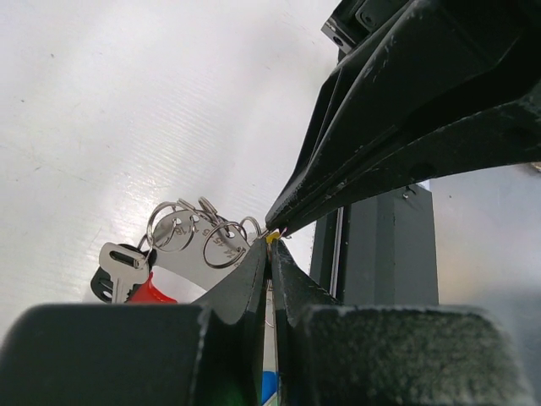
- which nearer the spot at column 494, row 128 or the spot at column 331, row 107: the spot at column 494, row 128
- distance camera to the spot at column 170, row 279: 23.6 centimeters
- the spot at column 204, row 39 depth estimate: 33.9 centimeters
- lens-to-spot at column 35, row 144 distance: 22.6 centimeters
- viewer distance to the spot at column 220, row 67: 33.5 centimeters
- Euclidean the spot at column 331, row 107–the spot at column 312, row 120: 2.4 centimeters
- the spot at column 312, row 120 depth estimate: 16.6 centimeters
